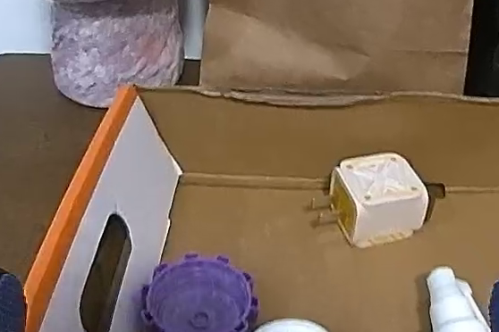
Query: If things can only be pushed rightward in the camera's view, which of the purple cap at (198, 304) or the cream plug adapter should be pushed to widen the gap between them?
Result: the cream plug adapter
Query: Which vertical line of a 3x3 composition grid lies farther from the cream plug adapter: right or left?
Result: left
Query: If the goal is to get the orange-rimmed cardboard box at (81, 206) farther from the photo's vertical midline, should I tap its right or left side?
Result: right
